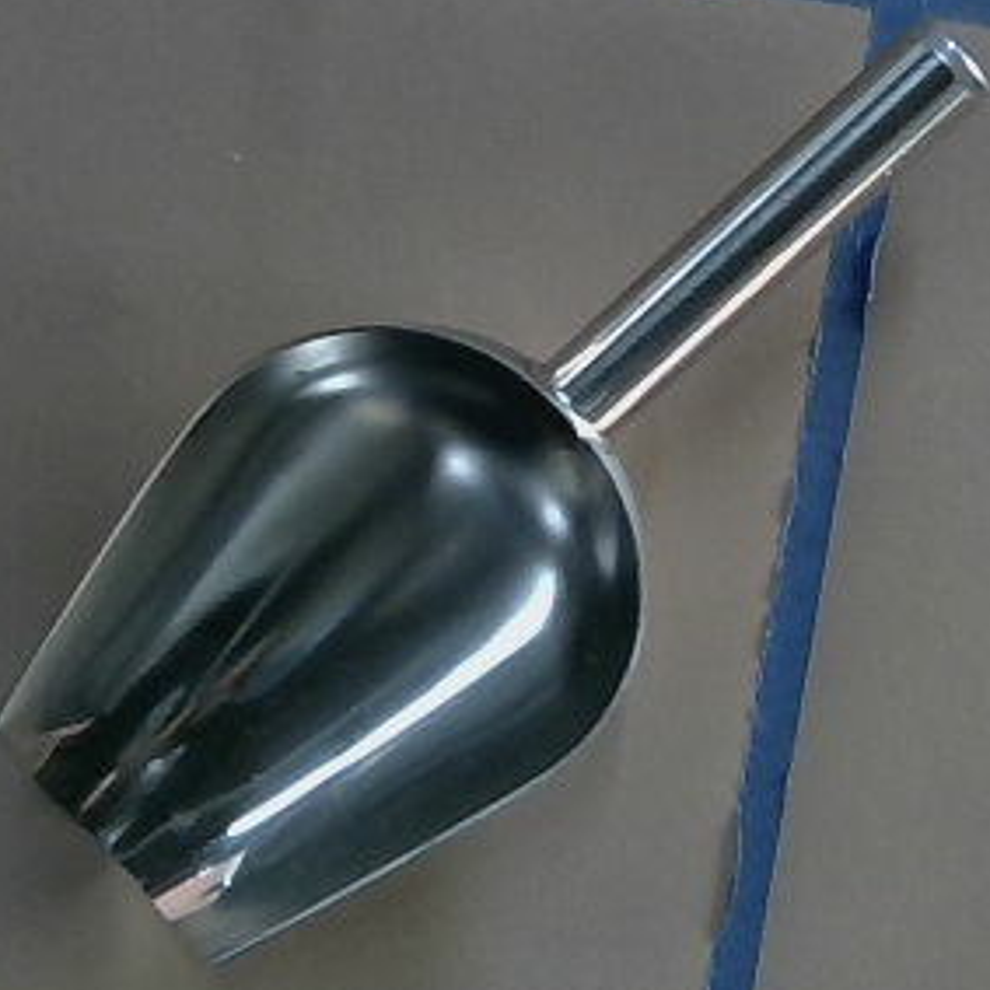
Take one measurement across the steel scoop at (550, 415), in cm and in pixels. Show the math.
True span ≈ 23.2 cm
Edge pixels: (114, 852), (935, 31)
Span in pixels = √((935 - 114)² + (852 - 31)²) = 1161 px
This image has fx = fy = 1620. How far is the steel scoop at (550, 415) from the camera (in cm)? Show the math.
Distance from the camera = focal length × true span / span in pixels = 1620 × 23.2 / 1161 = 32.4 cm
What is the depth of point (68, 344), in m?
0.35
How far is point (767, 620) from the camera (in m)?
0.35
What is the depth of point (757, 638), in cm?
34.7
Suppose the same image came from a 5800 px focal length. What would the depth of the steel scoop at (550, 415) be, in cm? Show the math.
Distance from the camera = focal length × true span / span in pixels = 5800 × 23.2 / 1161 = 115.9 cm
